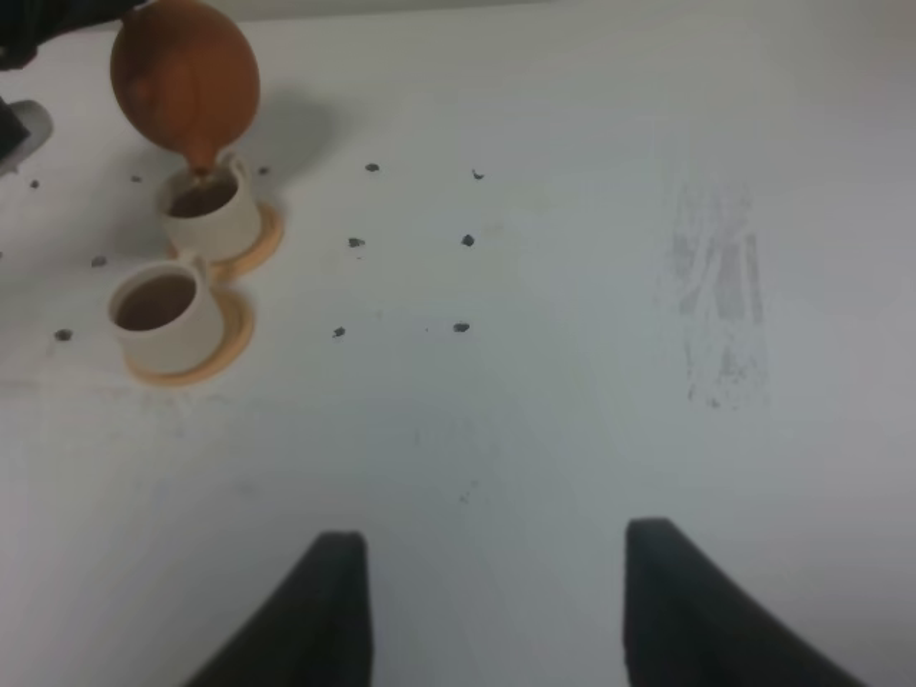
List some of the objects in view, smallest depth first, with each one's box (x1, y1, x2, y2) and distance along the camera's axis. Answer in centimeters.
- white cup: [107, 252, 225, 375]; 48.7 cm
- round wooden coaster: [125, 289, 255, 386]; 50.5 cm
- white cup: [157, 153, 262, 262]; 51.6 cm
- round wooden coaster: [167, 202, 283, 283]; 54.9 cm

